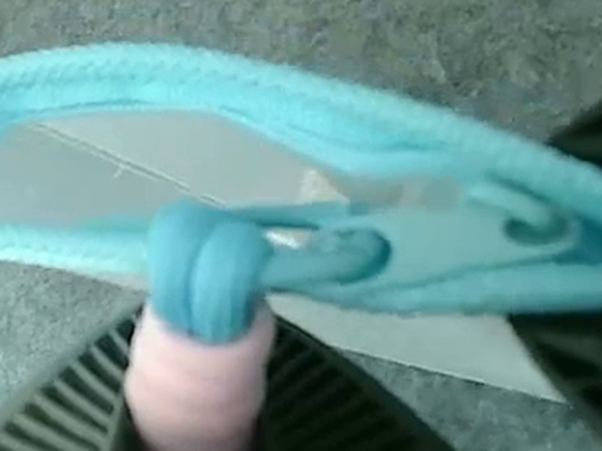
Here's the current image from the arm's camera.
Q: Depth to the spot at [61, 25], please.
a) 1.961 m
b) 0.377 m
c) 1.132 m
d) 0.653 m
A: b)
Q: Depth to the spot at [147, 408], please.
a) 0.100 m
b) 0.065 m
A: a)
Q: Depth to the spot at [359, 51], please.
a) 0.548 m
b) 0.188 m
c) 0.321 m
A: c)
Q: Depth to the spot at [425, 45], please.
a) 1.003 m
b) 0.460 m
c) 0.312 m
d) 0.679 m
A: c)
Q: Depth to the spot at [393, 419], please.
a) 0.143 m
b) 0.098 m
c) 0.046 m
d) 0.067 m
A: b)
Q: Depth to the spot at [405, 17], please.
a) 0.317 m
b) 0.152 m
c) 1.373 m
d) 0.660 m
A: a)
